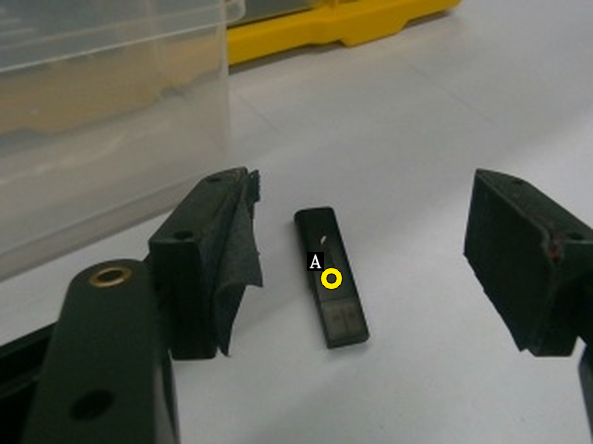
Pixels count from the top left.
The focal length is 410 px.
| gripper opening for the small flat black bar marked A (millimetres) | 17 |
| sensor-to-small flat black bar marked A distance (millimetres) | 162 |
